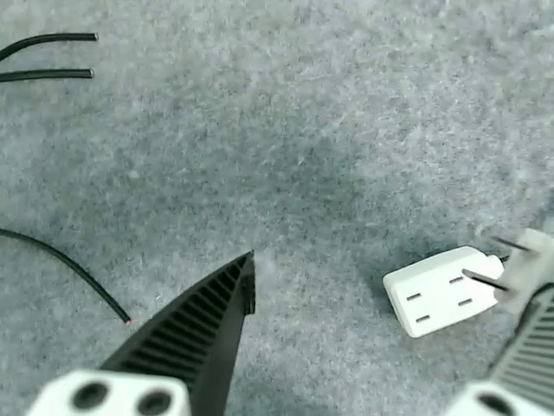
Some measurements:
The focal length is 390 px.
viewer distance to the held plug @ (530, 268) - 0.111 m
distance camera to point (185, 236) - 0.224 m
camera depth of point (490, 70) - 0.206 m
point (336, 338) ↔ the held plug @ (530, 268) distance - 0.122 m
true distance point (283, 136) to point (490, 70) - 0.114 m
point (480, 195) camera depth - 0.206 m
